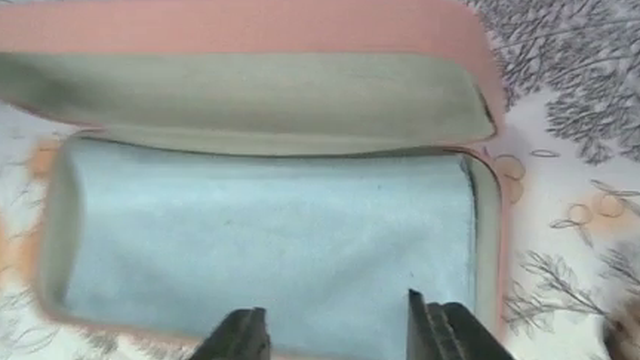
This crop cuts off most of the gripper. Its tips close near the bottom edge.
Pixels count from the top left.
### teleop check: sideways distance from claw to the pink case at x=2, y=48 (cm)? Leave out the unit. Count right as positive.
-8.9

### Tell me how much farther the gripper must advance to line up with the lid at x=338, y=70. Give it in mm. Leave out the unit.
60

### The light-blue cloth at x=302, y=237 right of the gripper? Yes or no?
no

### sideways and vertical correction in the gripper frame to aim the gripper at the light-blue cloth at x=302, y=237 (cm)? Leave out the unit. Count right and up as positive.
(-1.6, -5.3)

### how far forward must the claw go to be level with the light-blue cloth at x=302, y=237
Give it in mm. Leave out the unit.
98

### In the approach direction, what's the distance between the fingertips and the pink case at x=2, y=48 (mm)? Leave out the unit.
78

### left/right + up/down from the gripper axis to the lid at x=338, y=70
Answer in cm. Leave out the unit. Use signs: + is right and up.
(-0.4, 2.0)

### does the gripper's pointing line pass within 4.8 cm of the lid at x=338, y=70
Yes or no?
yes

